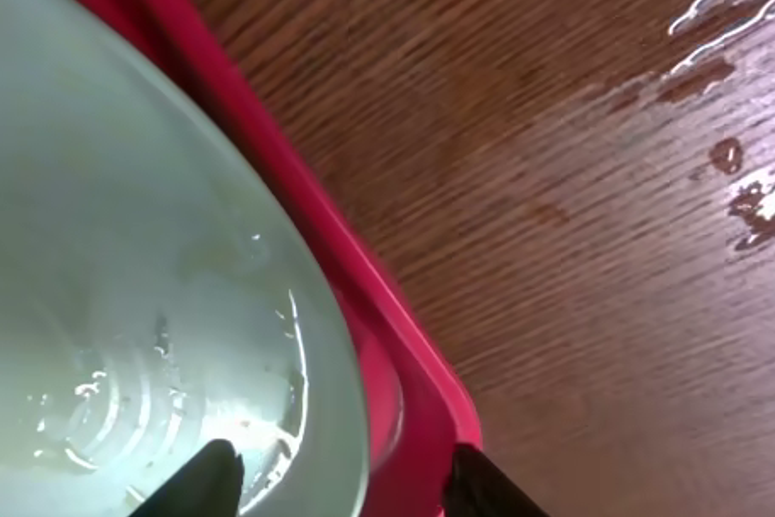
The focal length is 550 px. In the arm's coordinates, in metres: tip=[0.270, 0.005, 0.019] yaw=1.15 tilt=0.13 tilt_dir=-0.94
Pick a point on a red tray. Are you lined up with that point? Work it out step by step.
Red tray: pixel (384, 386)
Where the gripper would land: (347, 358)
Error right in the image ≈ 0.009 m
Error up in the image ≈ -0.007 m
Image right, in the arm's axes = (cos(yaw), sin(yaw)) = (cos(1.15), sin(1.15)) = (0.408, 0.913)
Image up, in the arm's axes = (-sin(yaw), cos(yaw)) = (-0.913, 0.408)
Move = error right × image right + error up × image up = 0.009 × (0.408, 0.913) + (-0.007) × (-0.913, 0.408) = (0.010, 0.005) m
Target = tip + move = (0.270, 0.005) + (0.010, 0.005) = (0.280, 0.010) m
Length of the move = √(0.010² + 0.005²) = 0.011 m
Lined up (within 0.02 m)? 0.011 < 0.02, so yes
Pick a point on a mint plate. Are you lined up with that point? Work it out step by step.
Mint plate: pixel (2, 269)
Where the gripper would land: (347, 358)
Error right in the image ≈ -0.073 m
Error up in the image ≈ 0.019 m
Image right, in the arm's axes = (cos(yaw), sin(yaw)) = (cos(1.15), sin(1.15)) = (0.408, 0.913)
Image up, in the arm's axes = (-sin(yaw), cos(yaw)) = (-0.913, 0.408)
Move = error right × image right + error up × image up = -0.073 × (0.408, 0.913) + 0.019 × (-0.913, 0.408) = (-0.047, -0.059) m
Target = tip + move = (0.270, 0.005) + (-0.047, -0.059) = (0.223, -0.054) m
Length of the move = √((-0.047)² + (-0.059)²) = 0.075 m
Lined up (within 0.02 m)? 0.075 ≥ 0.02, so no
